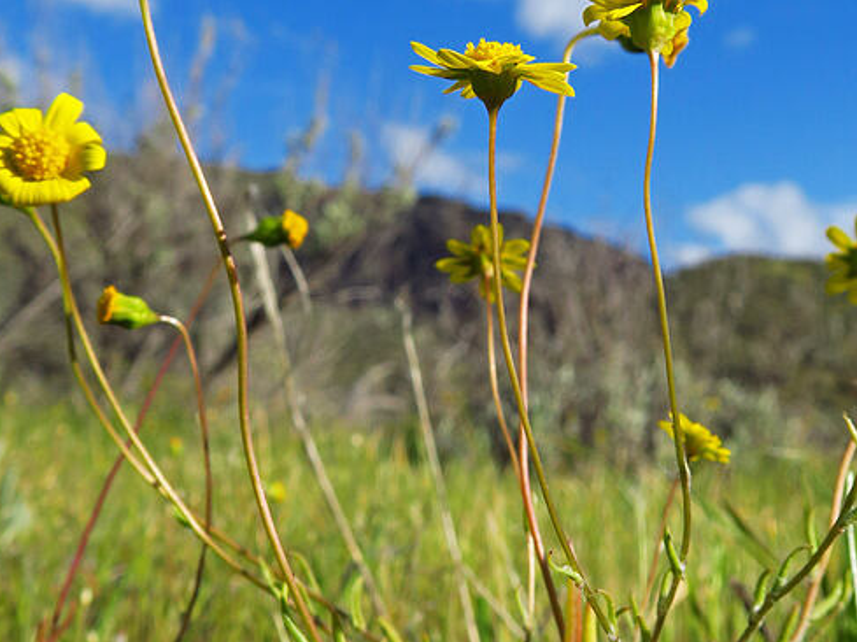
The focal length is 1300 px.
Work out how long the yellow flower at column 493, row 71 is.
1.9 cm
How far does the green stem at column 240, row 395 lie from the point of view of this shot?
16.7 cm
Estimate the distance between the camera and the yellow flower at column 493, row 71.
15.8 cm
